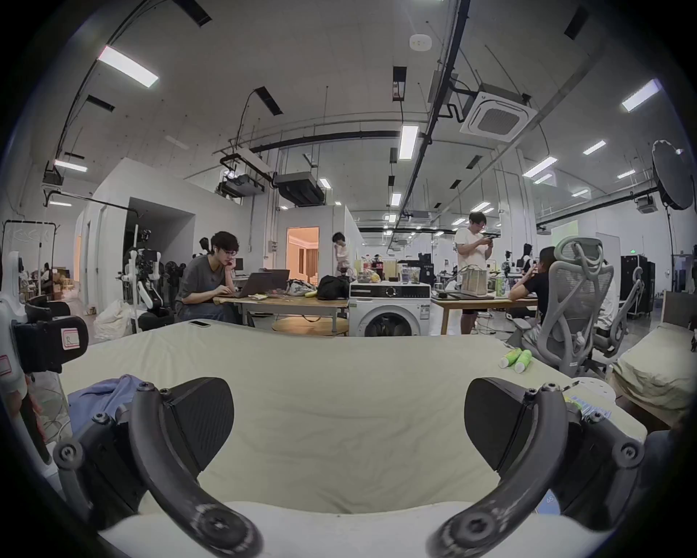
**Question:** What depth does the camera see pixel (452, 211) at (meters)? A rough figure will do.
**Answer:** About 7.9 meters from the camera.

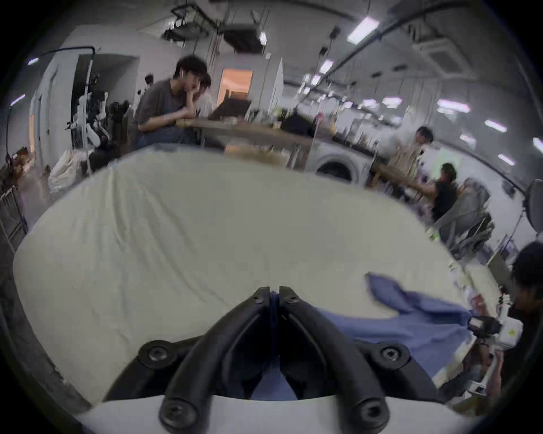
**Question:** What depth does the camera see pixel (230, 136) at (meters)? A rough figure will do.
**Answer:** About 1.0 meters from the camera.

